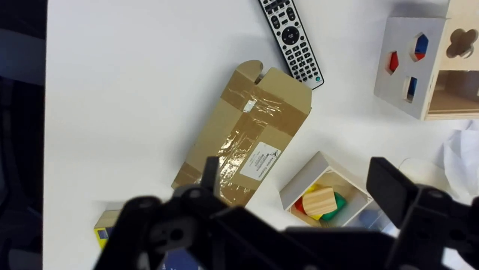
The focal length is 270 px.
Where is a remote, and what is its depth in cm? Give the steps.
Position in the image: (291, 41)
Endpoints: (280, 47), (306, 35)
Apparent span = sqrt((306 - 280)^2 + (47 - 35)^2) = 29 px
Real span ≈ 4.8 cm
Distance = focal length * real span / apparent span = 270 * 4.8 / 29 = 44.7 cm
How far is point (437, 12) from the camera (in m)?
0.477
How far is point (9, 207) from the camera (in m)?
0.890
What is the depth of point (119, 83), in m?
0.502
